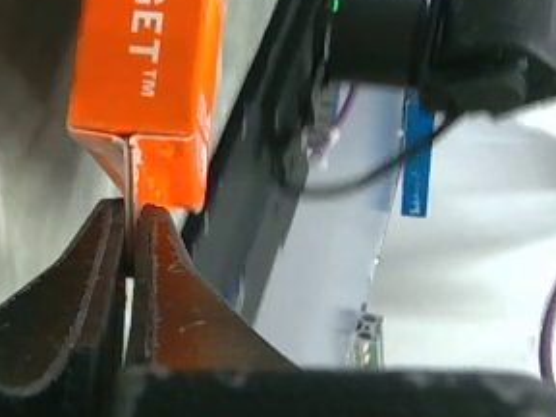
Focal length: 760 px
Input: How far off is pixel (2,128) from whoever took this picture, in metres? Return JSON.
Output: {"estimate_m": 0.199}
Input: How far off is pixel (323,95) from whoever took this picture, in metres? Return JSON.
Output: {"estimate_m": 0.486}
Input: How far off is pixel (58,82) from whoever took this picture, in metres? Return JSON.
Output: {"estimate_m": 0.221}
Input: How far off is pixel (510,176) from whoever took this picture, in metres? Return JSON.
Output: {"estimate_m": 1.256}
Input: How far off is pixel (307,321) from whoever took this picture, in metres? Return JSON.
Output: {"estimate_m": 0.621}
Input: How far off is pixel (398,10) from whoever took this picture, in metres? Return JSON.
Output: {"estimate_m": 0.450}
